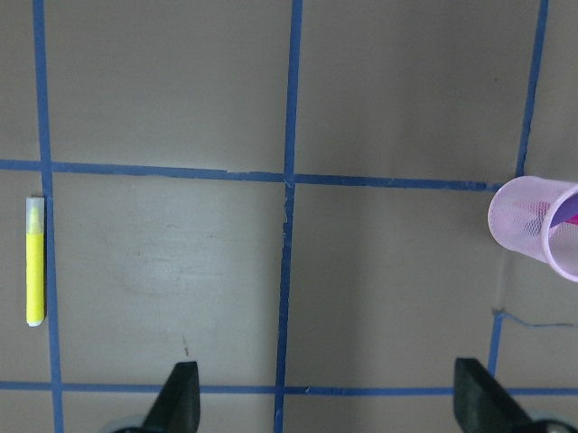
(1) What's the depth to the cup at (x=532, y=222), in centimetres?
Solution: 38.5 centimetres.
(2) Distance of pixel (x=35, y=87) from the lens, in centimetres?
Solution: Roughly 41.1 centimetres.
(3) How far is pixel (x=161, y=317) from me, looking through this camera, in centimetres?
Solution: It's roughly 46.5 centimetres from the lens.
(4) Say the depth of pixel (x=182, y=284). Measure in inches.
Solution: 18.1 inches.
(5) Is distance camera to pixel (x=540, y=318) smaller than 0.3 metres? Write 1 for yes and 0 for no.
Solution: 0
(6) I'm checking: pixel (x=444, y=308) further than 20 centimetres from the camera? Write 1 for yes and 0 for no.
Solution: 1
